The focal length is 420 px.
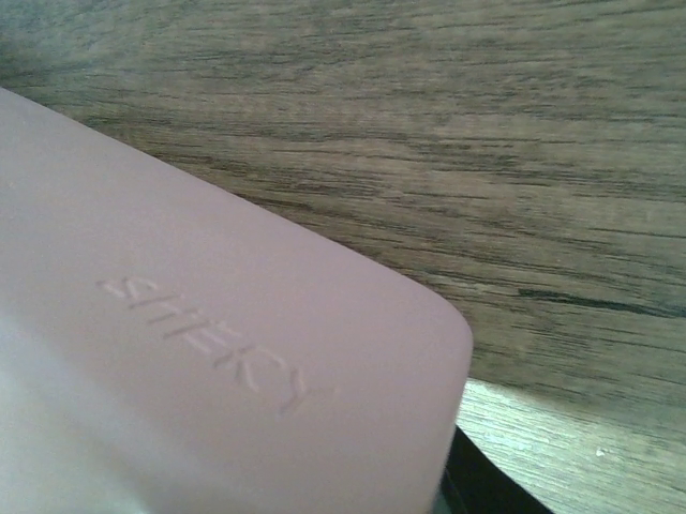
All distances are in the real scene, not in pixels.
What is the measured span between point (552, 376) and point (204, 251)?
0.268 ft

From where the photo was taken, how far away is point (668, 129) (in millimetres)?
75

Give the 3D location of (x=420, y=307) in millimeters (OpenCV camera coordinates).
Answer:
(18, 11, 93)

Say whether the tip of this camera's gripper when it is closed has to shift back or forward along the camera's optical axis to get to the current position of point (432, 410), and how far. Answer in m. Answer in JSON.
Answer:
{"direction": "back", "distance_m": 0.027}

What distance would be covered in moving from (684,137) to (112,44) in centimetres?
14.6

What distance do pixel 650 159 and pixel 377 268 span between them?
5.8 cm

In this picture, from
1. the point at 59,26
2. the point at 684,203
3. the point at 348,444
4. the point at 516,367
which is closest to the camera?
the point at 348,444

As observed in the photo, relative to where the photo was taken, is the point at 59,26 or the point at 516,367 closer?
the point at 516,367

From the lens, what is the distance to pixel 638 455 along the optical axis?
9.2 centimetres

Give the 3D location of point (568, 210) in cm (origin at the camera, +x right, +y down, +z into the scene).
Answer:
(4.7, -1.0, 8.5)

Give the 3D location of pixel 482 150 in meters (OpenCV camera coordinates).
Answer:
(0.030, -0.023, 0.089)

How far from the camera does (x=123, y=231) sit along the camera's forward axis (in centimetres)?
8.0

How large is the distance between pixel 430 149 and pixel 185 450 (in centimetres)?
7.5

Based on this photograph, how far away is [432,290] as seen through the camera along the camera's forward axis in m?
0.102

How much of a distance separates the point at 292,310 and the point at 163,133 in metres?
0.080

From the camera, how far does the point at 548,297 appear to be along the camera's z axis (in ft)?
0.299

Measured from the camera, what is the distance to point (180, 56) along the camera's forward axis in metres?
0.115

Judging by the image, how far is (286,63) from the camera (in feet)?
0.337

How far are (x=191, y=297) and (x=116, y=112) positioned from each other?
92 millimetres

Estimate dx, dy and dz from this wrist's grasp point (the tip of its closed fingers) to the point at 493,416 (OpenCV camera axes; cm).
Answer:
(3.6, 0.5, 0.8)

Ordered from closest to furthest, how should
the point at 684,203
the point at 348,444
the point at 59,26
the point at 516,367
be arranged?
the point at 348,444, the point at 684,203, the point at 516,367, the point at 59,26

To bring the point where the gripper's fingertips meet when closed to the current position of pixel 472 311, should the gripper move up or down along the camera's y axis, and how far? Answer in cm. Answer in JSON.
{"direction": "up", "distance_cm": 2.2}

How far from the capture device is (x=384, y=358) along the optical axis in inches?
2.91

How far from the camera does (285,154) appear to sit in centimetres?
10.9

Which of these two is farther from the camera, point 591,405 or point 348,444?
point 591,405

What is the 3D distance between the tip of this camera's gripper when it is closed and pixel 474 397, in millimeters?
33
